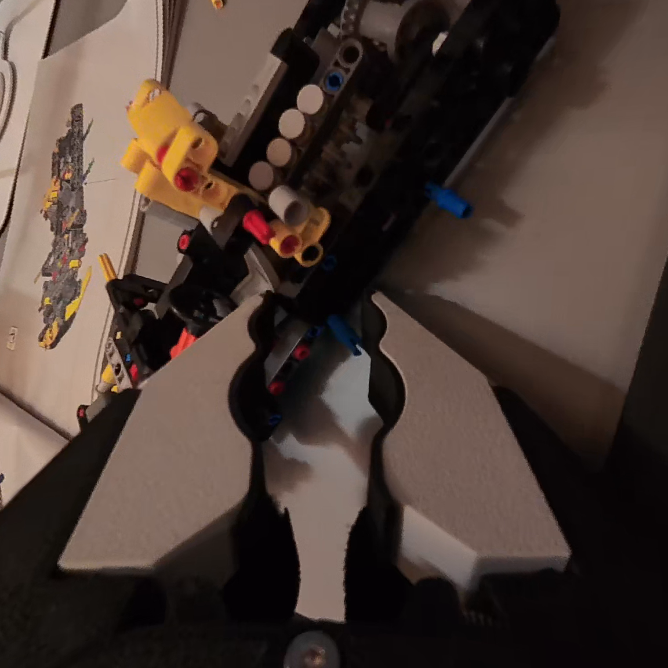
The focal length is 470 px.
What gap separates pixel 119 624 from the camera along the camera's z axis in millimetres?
55

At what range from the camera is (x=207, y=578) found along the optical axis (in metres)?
0.068

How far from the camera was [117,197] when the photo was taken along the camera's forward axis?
0.266m

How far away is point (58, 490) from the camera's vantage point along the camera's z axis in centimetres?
7.1

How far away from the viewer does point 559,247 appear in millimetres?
124

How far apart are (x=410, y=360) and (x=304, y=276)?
1.77 inches

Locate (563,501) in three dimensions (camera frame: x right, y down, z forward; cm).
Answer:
(3.5, 2.6, 7.2)

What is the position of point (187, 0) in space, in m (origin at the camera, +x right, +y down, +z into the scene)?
(-0.079, -0.178, 0.250)

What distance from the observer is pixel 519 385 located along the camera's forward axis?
12.5 cm

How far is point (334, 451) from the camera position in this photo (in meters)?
0.158

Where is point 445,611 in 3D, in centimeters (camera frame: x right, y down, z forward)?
(1.4, 3.4, 5.7)

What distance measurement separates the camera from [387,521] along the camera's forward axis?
7.3cm

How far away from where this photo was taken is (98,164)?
28.6 cm
